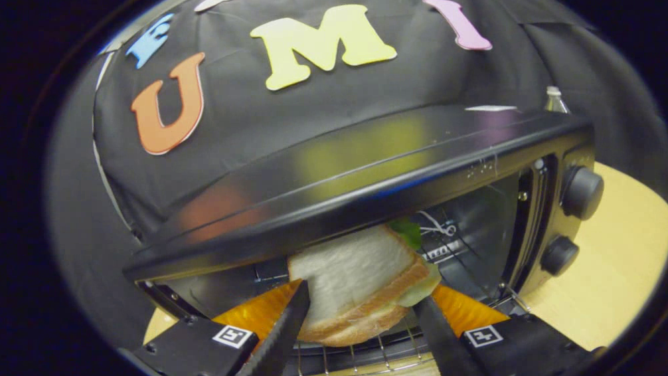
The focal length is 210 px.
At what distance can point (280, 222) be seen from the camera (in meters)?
0.062

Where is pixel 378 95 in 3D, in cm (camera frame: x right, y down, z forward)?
(9.6, -24.9, 45.0)

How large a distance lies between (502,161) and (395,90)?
0.475 meters

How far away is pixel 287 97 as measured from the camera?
44.8 cm

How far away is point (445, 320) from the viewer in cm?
7.3

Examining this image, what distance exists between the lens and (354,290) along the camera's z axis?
0.112 m

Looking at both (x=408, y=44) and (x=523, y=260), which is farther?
(x=408, y=44)

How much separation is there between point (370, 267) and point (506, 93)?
732 millimetres

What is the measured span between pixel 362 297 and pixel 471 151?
10.3cm

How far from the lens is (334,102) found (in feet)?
1.486

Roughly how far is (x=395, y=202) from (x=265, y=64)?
21.74 inches

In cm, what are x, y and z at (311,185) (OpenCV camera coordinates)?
(-0.8, -0.1, 8.1)

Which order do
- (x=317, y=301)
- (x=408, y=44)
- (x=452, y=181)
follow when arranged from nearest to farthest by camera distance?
1. (x=452, y=181)
2. (x=317, y=301)
3. (x=408, y=44)

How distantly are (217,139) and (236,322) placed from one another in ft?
1.615

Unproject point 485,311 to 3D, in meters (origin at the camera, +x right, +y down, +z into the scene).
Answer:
(0.076, 0.074, 0.071)

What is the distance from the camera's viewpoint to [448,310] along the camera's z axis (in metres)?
0.083

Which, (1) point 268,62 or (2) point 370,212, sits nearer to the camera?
(2) point 370,212

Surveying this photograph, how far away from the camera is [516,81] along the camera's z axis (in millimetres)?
421

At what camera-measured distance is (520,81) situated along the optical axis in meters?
0.419

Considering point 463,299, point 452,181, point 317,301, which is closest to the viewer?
point 452,181

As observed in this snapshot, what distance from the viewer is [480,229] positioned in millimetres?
142

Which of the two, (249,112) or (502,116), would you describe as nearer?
(502,116)

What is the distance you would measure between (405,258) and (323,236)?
7.5cm
